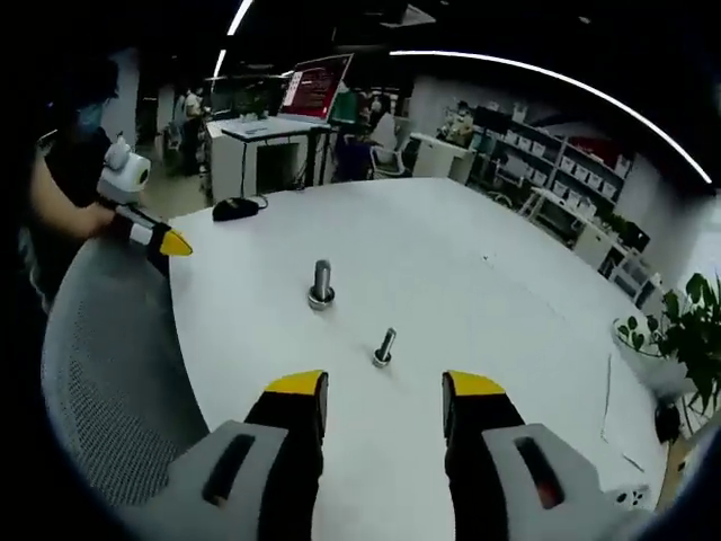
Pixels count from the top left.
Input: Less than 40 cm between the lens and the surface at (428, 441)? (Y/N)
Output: Y.
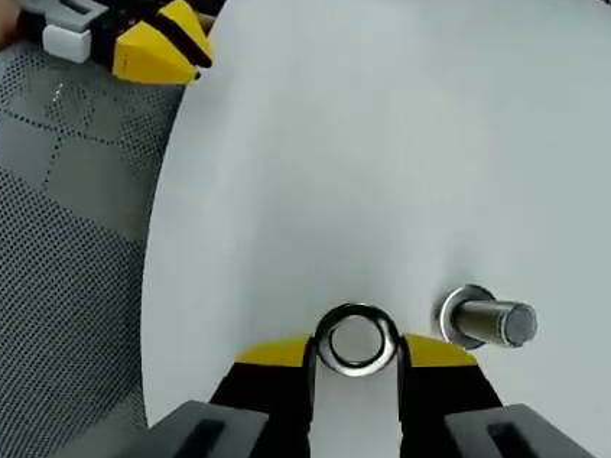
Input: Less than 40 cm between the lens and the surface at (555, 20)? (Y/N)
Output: Y.
